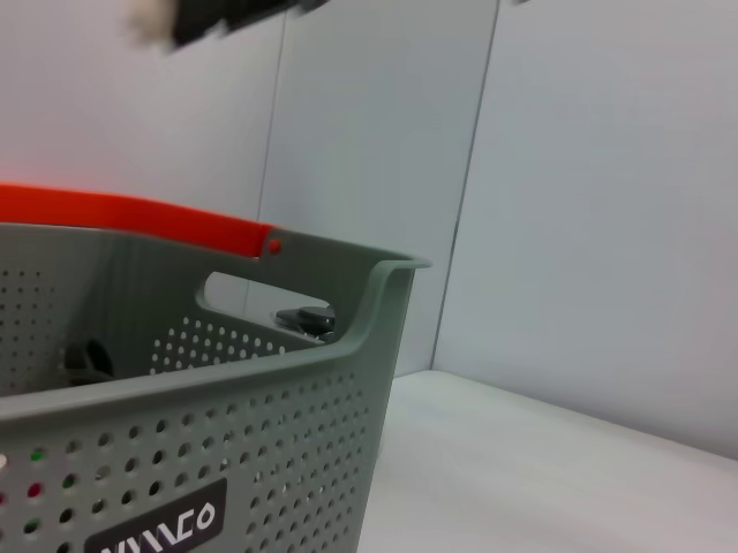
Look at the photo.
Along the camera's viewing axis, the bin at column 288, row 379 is 273 mm out.
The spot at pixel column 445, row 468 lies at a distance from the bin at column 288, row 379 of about 381 mm.
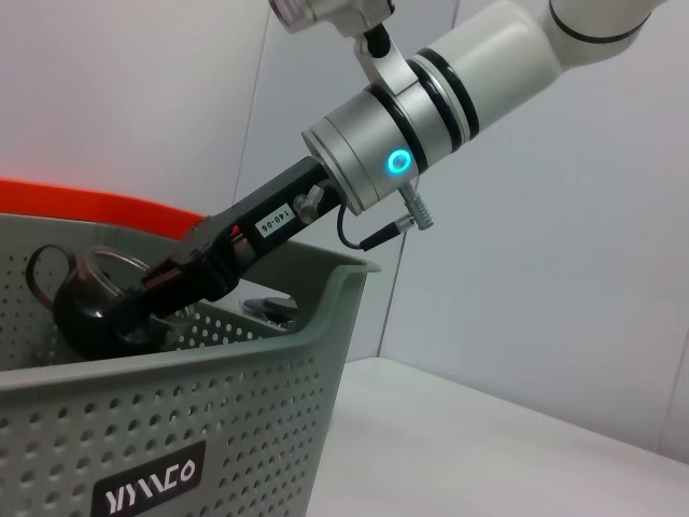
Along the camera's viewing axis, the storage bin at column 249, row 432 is 319 mm out.
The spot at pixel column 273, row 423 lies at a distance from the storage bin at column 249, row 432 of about 21 mm.
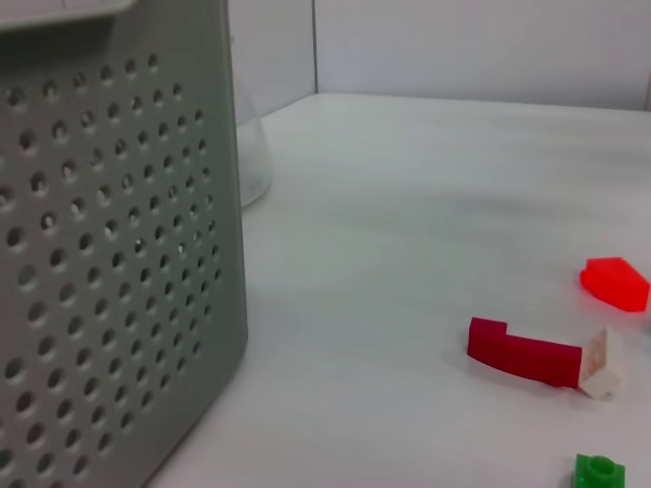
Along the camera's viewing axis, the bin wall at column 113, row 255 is 180 mm out.
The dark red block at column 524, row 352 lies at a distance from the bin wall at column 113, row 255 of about 178 mm.
